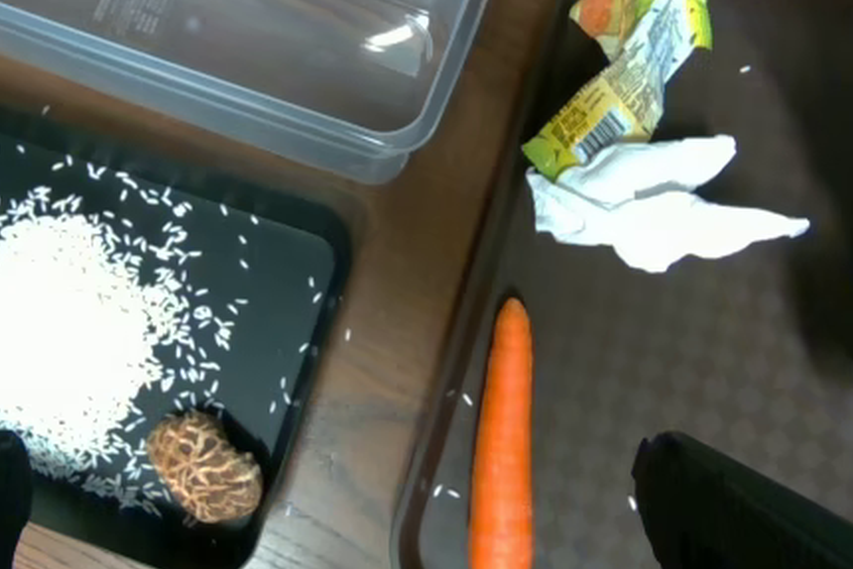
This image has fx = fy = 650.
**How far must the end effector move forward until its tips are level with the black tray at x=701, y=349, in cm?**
20.7 centimeters

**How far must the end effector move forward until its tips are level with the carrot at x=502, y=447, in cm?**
16.7 centimeters

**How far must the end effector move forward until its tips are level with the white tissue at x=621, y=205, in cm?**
23.0 centimeters

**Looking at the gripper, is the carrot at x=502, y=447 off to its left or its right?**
right

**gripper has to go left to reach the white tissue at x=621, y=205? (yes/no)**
no

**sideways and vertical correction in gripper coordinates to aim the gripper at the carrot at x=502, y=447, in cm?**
8.1 centimeters right, then 15.7 centimeters down

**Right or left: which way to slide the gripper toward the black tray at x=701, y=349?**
right

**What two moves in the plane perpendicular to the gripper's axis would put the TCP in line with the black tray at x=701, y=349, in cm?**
19.1 centimeters right, then 12.9 centimeters down

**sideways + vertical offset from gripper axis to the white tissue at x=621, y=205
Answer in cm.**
14.4 centimeters right, then 5.6 centimeters down

